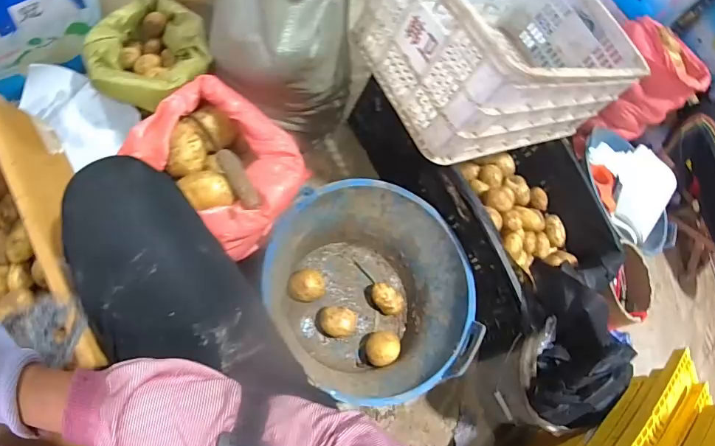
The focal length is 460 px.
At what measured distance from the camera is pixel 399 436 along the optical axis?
83.3 centimetres

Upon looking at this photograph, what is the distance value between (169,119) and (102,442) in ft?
1.881

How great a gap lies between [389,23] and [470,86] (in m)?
0.209

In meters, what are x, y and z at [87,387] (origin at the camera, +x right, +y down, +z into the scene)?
(-0.164, 0.099, 0.229)

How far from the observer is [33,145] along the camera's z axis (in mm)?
497

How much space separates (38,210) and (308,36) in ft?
1.619

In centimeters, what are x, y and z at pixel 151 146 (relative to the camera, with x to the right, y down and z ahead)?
(-31.0, -12.6, 64.3)

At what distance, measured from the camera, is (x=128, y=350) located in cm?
36.8

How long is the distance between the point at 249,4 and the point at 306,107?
0.821ft

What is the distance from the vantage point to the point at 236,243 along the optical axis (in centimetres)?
67.3

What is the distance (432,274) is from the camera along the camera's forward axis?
90.2 cm

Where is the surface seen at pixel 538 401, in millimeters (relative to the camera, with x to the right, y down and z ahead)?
(314, 276, 670)

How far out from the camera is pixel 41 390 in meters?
0.215

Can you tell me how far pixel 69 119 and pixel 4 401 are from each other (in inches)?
29.34

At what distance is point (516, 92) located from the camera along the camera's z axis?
64.2cm

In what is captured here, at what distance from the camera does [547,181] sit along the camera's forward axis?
3.551 feet

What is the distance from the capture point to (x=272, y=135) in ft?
2.258

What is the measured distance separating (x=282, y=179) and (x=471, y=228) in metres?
0.381
